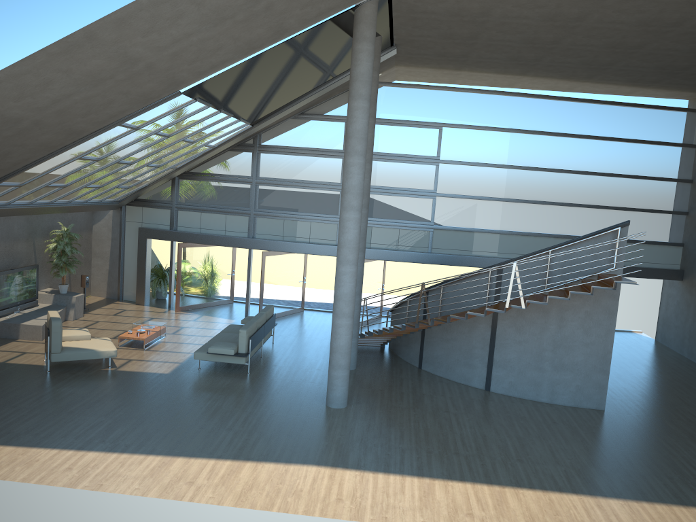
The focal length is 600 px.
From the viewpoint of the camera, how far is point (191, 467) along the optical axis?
8032 millimetres

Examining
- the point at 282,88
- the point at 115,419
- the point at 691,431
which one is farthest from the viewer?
the point at 282,88

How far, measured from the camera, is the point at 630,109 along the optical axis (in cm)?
1647

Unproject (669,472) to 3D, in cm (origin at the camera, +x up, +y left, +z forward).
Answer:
(-315, -479, 898)

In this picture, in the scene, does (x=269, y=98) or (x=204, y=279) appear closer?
(x=269, y=98)

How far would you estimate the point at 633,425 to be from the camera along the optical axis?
10.9 m

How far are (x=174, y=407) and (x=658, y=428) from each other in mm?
8512

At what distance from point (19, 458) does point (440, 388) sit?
24.5 feet

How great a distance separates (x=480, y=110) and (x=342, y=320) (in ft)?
27.9

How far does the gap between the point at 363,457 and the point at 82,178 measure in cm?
850

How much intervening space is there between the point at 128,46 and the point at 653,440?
399 inches

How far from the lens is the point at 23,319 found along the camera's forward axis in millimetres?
13701

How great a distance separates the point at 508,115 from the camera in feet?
53.2

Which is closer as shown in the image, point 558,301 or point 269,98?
point 558,301

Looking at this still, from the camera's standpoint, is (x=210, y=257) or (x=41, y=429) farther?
(x=210, y=257)

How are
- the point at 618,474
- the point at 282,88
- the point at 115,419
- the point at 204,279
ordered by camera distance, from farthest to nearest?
the point at 204,279
the point at 282,88
the point at 115,419
the point at 618,474

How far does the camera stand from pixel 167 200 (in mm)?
17449

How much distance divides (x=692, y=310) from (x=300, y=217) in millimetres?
10896

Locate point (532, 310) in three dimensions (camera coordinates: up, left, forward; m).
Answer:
(-0.95, -3.56, 11.64)

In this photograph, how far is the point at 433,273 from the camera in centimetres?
2995

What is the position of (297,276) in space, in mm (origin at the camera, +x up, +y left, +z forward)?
(-458, 1515, 18040)

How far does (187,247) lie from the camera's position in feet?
56.4

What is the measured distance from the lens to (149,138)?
12093 mm
